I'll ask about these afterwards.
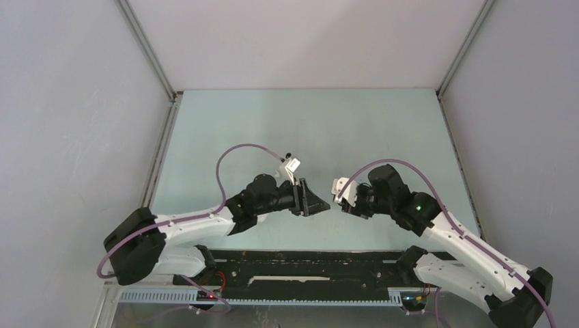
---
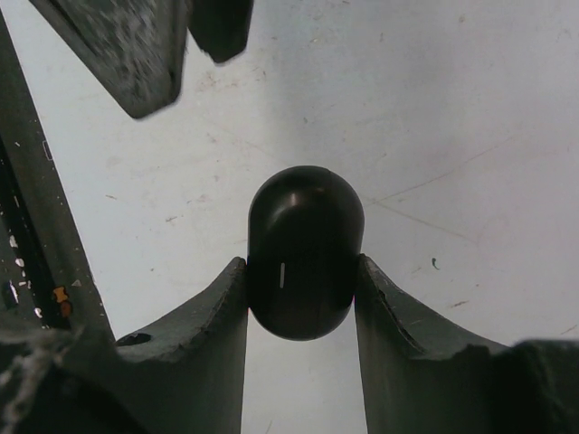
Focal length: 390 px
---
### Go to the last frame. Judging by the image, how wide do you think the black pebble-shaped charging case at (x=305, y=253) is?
37 mm

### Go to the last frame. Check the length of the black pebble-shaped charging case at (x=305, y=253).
62 mm

